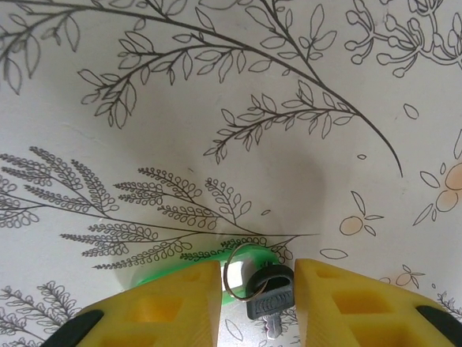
Going by the hand-eye camera, the hand must shift toward the silver key blade seen at 272,321 down.
Looking through the camera, the silver key blade seen at 272,321 is about 115 mm away.
The lateral offset of the silver key blade seen at 272,321 from the gripper fingertips is 6 mm to the right.
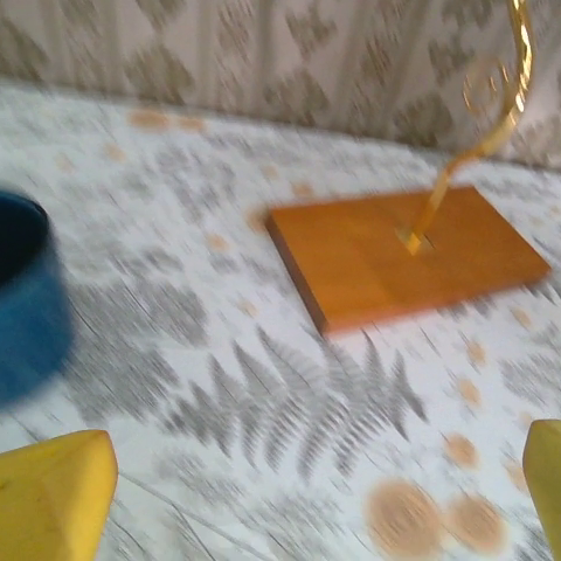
Looking through the camera, the blue mug seen at 0,303 is about 182 mm away.
The lateral offset of the blue mug seen at 0,303 from the gripper fingertips is 127 mm to the left.
